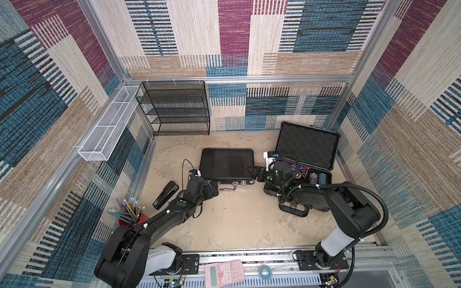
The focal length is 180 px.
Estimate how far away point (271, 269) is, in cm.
73.4
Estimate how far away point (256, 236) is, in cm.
81.8
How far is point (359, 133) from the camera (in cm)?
94.9
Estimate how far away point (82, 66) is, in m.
0.696
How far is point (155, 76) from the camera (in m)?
0.947
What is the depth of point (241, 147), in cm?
115.3
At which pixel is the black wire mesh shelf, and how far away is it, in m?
(172, 107), 1.118 m
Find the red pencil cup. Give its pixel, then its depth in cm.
(126, 208), 77.1 cm
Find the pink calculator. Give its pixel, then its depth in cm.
(221, 275), 71.2 cm
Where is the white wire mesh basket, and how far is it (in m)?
(100, 144), 0.719 m
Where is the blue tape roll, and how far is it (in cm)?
(262, 267), 73.1 cm
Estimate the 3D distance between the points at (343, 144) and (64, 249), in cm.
137.3
